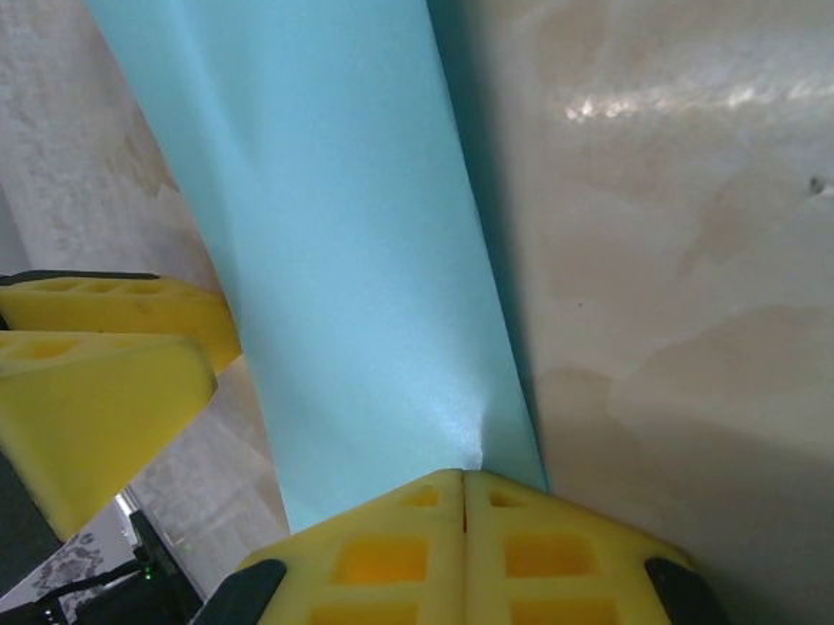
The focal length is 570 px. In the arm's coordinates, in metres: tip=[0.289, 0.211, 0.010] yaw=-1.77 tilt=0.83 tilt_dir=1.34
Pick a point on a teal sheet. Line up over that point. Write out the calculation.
Teal sheet: at (279, 58)
Where the gripper would land: (470, 495)
Gap right in the image: about -0.043 m
Gap up in the image: about 0.067 m
Image right, in the arm's axes = (cos(yaw), sin(yaw)) = (cos(-1.77), sin(-1.77)) = (-0.198, -0.980)
Image up, in the arm's axes = (-sin(yaw), cos(yaw)) = (0.980, -0.198)
Move = gap right * image right + gap up * image up = -0.043 * (-0.198, -0.980) + 0.067 * (0.980, -0.198) = (0.074, 0.029) m
New position = tip + move = (0.289, 0.211) + (0.074, 0.029) = (0.363, 0.240) m
Length of the move = sqrt(0.074^2 + 0.029^2) = 0.079 m
Lined up before the move (within 0.02 m)? 0.079 >= 0.02, so no
